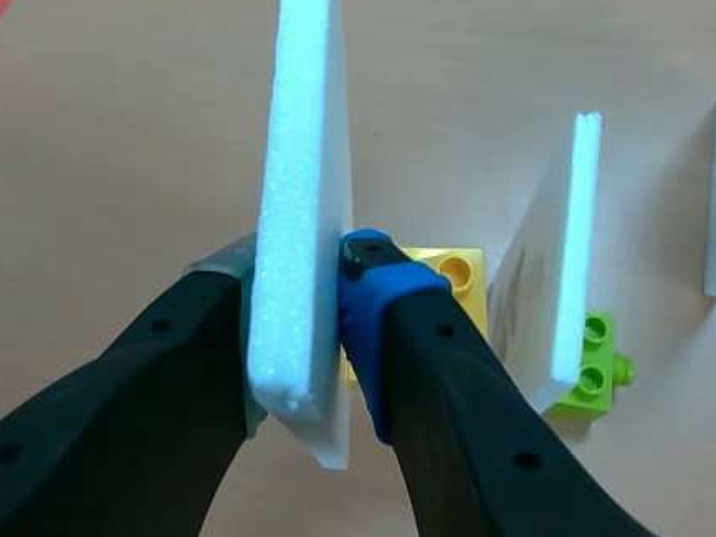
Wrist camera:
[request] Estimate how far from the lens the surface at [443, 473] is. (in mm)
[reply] Maybe 74 mm.
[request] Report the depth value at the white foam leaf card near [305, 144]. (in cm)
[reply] Its depth is about 8.2 cm.
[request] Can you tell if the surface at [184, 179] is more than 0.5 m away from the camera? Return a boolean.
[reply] false
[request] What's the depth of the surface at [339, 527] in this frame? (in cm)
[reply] Somewhere near 21.0 cm.
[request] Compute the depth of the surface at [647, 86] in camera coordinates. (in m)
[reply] Depth: 0.271 m.
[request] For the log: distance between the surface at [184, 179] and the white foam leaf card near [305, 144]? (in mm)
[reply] 191 mm
